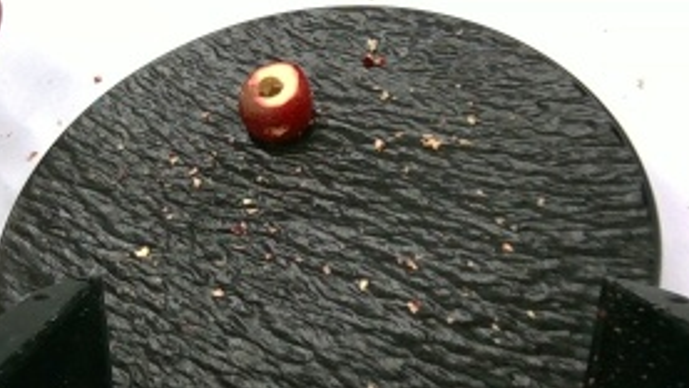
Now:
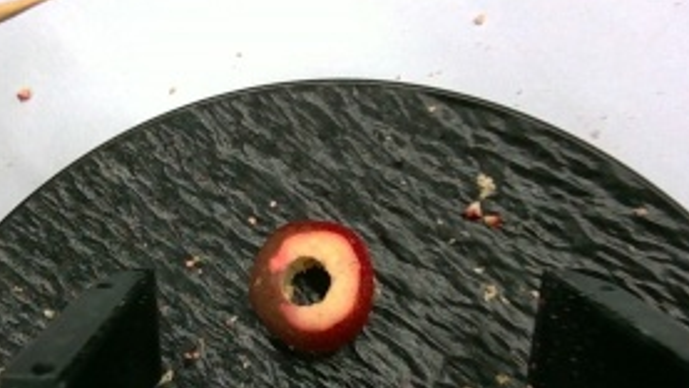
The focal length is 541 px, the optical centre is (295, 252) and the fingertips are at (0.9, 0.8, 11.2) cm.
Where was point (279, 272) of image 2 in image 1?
[253, 85]
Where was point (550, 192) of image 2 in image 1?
[409, 40]
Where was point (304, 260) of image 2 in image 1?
[267, 79]
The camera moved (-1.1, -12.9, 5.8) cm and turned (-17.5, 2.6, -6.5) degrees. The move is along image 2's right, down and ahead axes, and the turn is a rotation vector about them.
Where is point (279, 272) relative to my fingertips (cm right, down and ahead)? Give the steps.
Match in image 1: (253, 85)
Lens distortion: small
Corrected for the turn = (253, 85) rotated by (17.5, -2.6, 6.5) degrees = (252, -129)
Shift in y = -129 − 272 = -401 px
Pixels from centre = -129 − 252 = -381 px
Depth = (focal length × move down − pixels from centre × move ahead) ÷ shift = (541 × (-12.9) − (-381) × 5.8) ÷ (-401) = (-6978.9 − (-2209.8)) ÷ (-401) = -4769.1 ÷ (-401) = 11.9 cm
Right of the camera = (x − centre x) × depth ÷ focal length = (279 − 295) × 11.9 ÷ 541 = -0.4 cm
Down from the camera = (y − centre y) × depth ÷ focal length = (272 − 252) × 11.9 ÷ 541 = 0.4 cm
Offset = (right, down, depth) − fingertips = (-0.4, 0.4, 11.9) − (0.9, 0.8, 11.2) = (-1.3, -0.4, 0.7) cm
Would the fingertips close on that exact spot? maybe
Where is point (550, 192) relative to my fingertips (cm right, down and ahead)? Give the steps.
Match in image 1: (409, 40)
Lens distortion: small
Corrected for the turn = (409, 40) rotated by (17.5, -2.6, 6.5) degrees = (440, -163)
Shift in y = -163 − 192 = -355 px
Pixels from centre = -163 − 252 = -415 px
Depth = (focal length × move down − pixels from centre × move ahead) ÷ shift = (541 × (-12.9) − (-415) × 5.8) ÷ (-355) = (-6978.9 − (-2407)) ÷ (-355) = -4571.9 ÷ (-355) = 12.9 cm
Right of the camera = (x − centre x) × depth ÷ focal length = (550 − 295) × 12.9 ÷ 541 = 6.1 cm
Down from the camera = (y − centre y) × depth ÷ focal length = (192 − 252) × 12.9 ÷ 541 = -1.4 cm
Offset = (right, down, depth) − fingertips = (6.1, -1.4, 12.9) − (0.9, 0.8, 11.2) = (5.2, -2.2, 1.7) cm
Would the fingertips close on that exact spot? no
